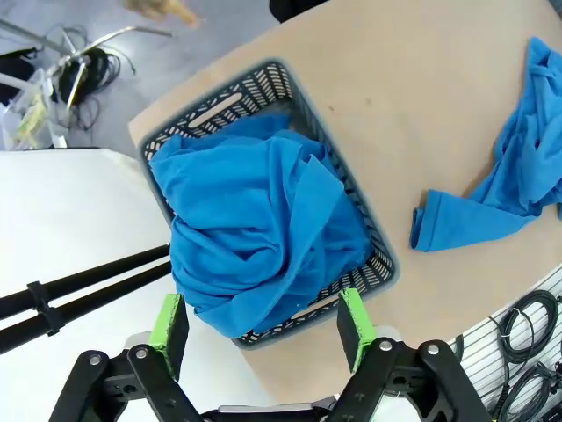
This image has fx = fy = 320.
### Estimate, in the real 3D scene, the distance from the surface at <44, 262> to the surface at <413, 374>. In inches, please.
Around 32.6 inches.

### From this vantage point, how far off is the surface at <450, 324>? In inches, please.
Roughly 17.8 inches from the viewpoint.

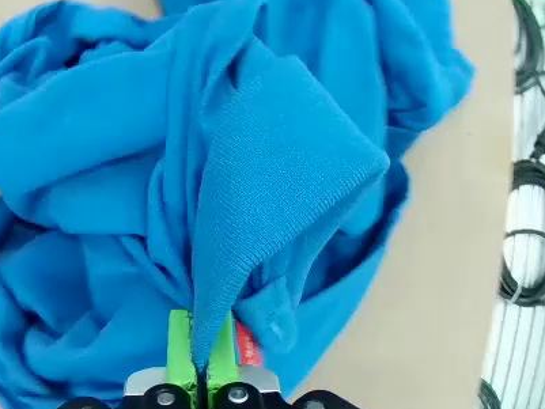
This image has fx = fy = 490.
### Estimate, in the real 3D scene, the distance from the surface at <420, 307> to the surface at <389, 63>. In inches, please.
Around 7.2 inches.

### From this vantage point, how far off is the surface at <352, 29>? In inches, please.
Roughly 9.4 inches from the viewpoint.

